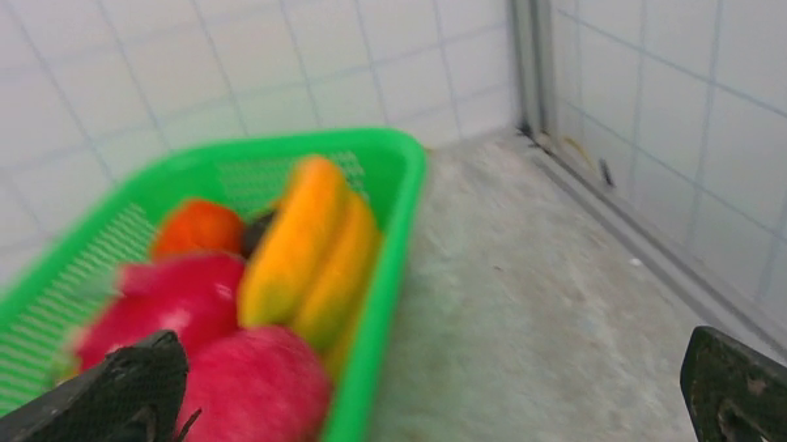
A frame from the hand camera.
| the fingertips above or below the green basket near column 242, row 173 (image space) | below |
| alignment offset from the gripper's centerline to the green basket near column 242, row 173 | 16 cm left; 12 cm down |
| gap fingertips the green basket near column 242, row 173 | 38 cm |
